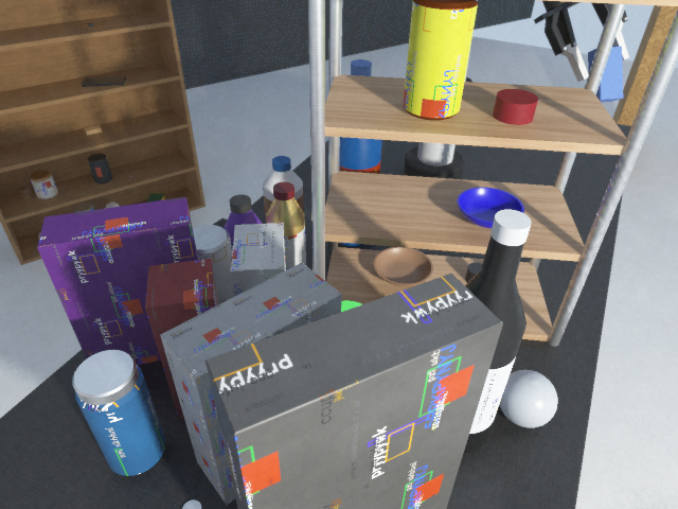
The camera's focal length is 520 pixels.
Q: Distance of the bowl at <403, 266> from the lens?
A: 32.8 inches.
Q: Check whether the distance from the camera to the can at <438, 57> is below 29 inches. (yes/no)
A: Yes.
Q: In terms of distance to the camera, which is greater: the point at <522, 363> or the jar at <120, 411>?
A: The point at <522, 363>.
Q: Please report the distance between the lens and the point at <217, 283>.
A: 28.5 inches.
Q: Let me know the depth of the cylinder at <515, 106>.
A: 22.3 inches.
